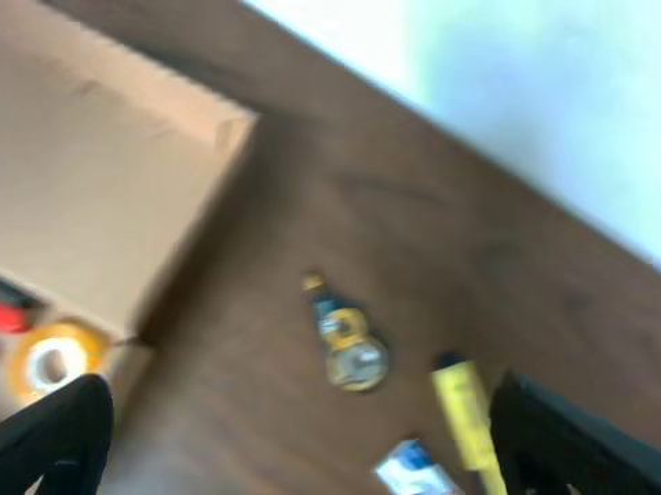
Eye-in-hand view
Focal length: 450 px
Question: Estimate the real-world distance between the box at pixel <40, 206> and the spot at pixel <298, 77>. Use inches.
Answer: 9.9in

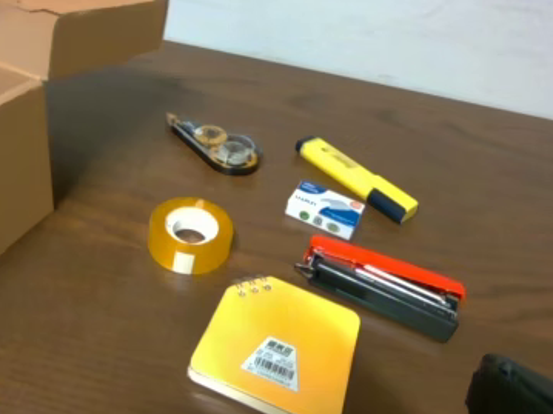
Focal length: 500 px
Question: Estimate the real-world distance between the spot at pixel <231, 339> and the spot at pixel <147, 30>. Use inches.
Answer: 9.2in

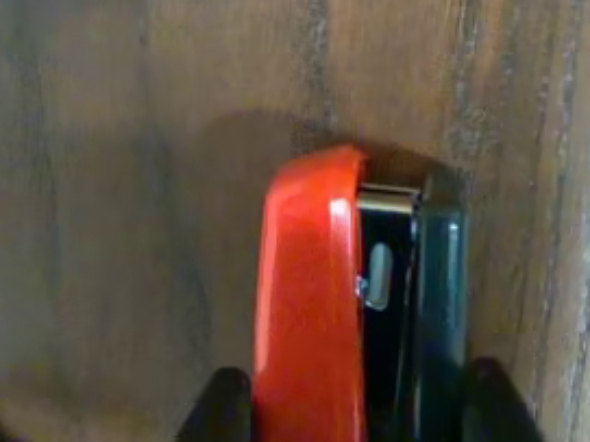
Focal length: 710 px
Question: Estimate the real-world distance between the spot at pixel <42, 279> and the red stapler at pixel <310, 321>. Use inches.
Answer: 2.1in

